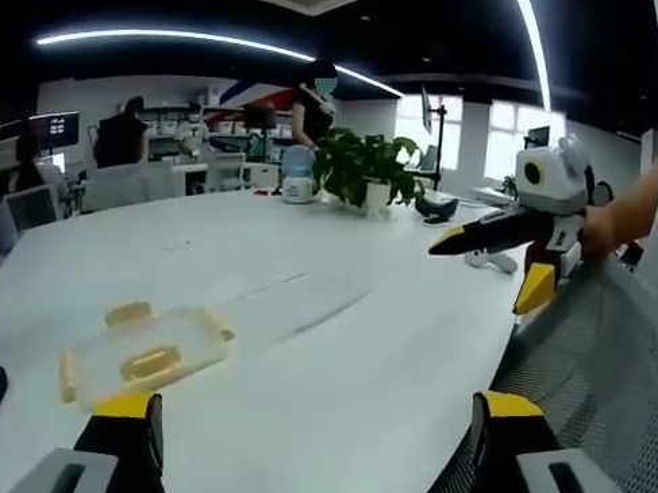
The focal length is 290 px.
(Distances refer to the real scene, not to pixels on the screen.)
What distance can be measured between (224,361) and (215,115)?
590.1cm

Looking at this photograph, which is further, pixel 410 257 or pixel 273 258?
pixel 410 257

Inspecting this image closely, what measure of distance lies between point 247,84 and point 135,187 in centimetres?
531.3

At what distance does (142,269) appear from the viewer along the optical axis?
1.409 ft

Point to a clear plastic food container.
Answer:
(146, 350)

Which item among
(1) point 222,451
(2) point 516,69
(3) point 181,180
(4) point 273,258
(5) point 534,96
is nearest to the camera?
(1) point 222,451

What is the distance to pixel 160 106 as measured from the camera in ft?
13.809

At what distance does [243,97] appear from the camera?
539.6 cm

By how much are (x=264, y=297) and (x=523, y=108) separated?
21.056 ft

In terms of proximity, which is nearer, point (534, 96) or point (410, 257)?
point (410, 257)

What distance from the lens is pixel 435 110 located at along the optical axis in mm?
2125

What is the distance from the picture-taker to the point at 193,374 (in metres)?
0.233

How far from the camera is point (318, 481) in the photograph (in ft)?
0.485

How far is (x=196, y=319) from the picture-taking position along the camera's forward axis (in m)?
0.313

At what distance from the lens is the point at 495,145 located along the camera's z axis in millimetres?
4921

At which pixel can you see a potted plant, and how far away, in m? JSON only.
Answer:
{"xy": [362, 169], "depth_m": 0.847}

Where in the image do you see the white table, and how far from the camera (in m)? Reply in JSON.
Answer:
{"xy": [308, 342], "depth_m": 0.304}

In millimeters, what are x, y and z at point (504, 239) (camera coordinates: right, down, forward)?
(201, -10, 284)

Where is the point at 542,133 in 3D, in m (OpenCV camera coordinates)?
(2.350, -1.301, 2.325)

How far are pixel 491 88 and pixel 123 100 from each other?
23.764 ft

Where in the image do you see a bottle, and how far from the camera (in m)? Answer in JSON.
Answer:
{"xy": [295, 177], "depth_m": 1.021}
